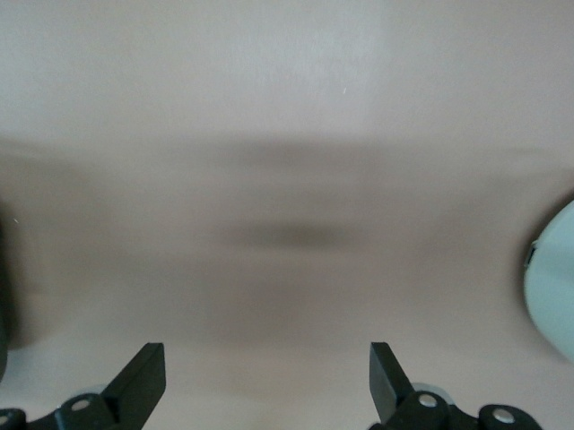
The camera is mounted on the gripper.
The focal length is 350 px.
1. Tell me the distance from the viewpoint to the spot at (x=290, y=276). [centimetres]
45
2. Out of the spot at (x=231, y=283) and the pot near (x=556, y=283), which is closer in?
pot near (x=556, y=283)
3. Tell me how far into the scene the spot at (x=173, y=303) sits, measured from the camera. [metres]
0.47
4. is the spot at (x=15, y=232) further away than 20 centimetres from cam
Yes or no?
Yes.
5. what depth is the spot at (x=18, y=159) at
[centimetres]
42
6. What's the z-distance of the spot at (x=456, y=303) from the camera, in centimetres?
45
